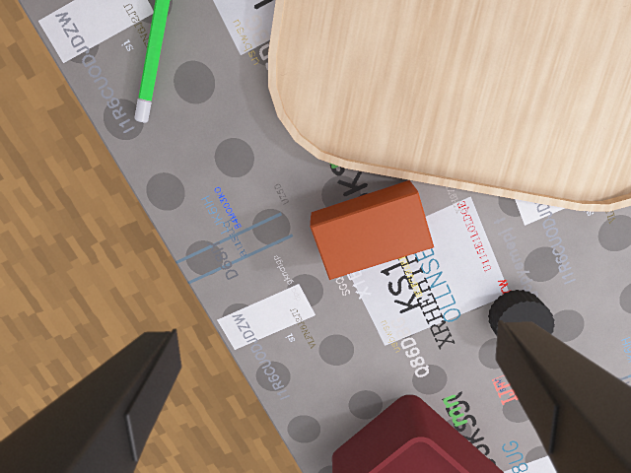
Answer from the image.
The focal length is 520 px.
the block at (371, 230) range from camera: 322 mm
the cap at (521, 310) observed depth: 355 mm
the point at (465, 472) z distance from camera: 362 mm
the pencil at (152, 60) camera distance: 319 mm
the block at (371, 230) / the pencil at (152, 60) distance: 172 mm
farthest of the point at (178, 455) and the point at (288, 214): the point at (178, 455)
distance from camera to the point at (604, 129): 332 mm
